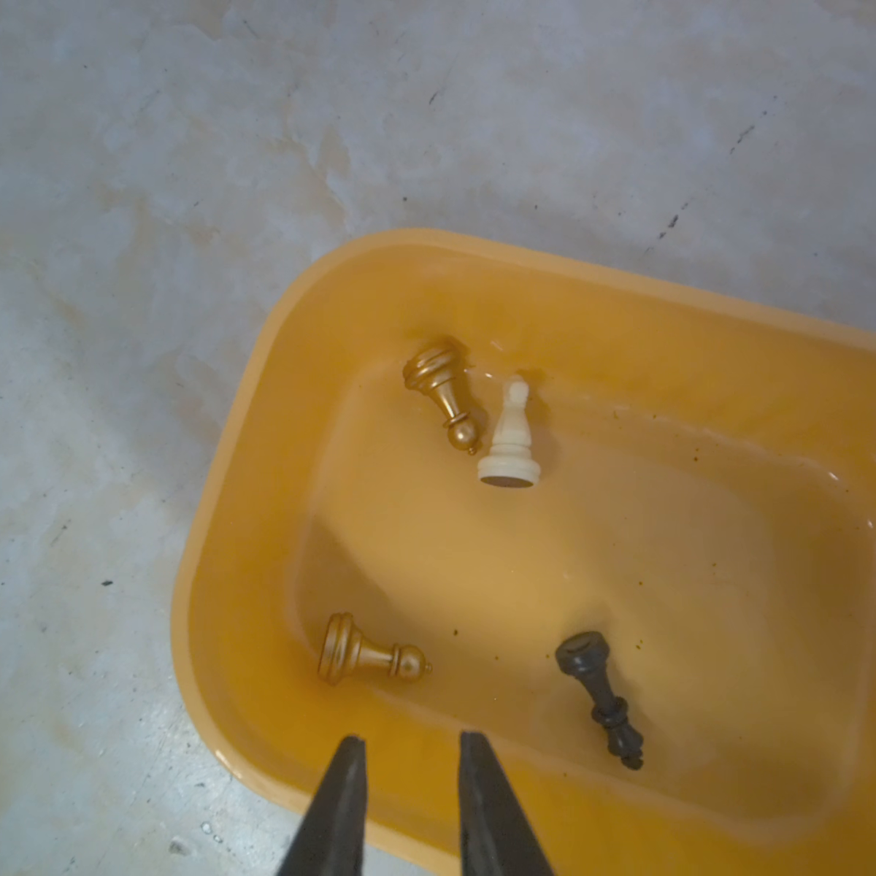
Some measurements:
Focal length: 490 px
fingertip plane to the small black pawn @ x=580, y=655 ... 7.1 centimeters
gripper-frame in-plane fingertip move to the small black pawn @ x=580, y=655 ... 6.1 centimeters to the right, 5.6 centimeters down
